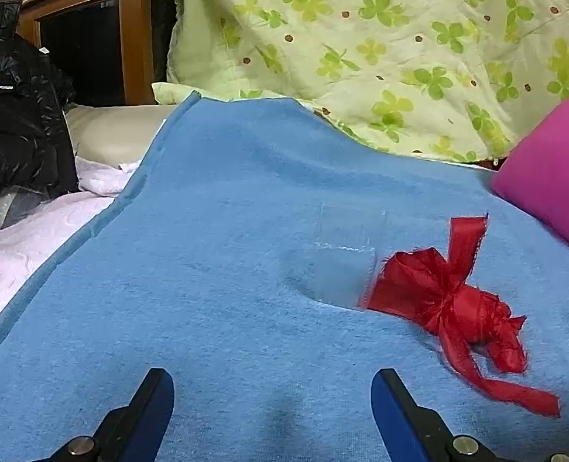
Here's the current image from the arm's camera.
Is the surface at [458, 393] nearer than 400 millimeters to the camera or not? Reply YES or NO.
YES
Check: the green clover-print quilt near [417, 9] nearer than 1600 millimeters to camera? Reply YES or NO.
YES
